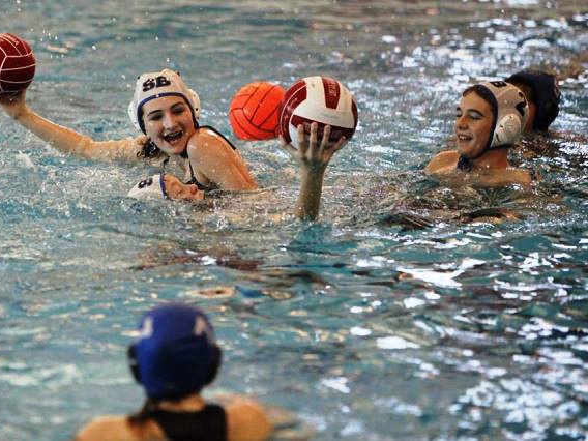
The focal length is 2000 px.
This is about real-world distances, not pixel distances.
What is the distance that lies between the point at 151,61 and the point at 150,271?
35.8 feet

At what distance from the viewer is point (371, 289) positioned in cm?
883

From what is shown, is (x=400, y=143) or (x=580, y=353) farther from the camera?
(x=400, y=143)

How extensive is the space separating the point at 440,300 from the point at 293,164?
5.10 m

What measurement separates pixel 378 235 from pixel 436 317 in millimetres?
2123

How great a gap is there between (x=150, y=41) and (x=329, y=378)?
48.2 feet

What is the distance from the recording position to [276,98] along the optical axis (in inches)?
476

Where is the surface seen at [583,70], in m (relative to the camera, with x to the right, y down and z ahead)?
(2.85, -1.47, 19.72)

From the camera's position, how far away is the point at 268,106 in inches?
469

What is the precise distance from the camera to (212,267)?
9.22 m

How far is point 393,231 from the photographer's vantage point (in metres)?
10.4

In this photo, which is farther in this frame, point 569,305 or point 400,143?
point 400,143

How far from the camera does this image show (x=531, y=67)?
20.1 metres

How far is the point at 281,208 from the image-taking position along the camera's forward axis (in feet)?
34.9

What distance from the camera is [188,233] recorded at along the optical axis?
1019cm

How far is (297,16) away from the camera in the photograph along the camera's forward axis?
24875 mm

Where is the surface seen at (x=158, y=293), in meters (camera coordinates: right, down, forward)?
(-0.58, 0.31, 8.62)

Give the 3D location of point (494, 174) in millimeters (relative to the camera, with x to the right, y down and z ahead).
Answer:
(1196, -275, 11971)

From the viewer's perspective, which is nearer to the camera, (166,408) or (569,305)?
(166,408)

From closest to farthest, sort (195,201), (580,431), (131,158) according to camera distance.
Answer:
(580,431), (195,201), (131,158)

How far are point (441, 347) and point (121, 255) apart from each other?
243 cm

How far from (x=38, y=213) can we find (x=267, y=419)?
5.53 m

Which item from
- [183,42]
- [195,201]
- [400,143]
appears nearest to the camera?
[195,201]
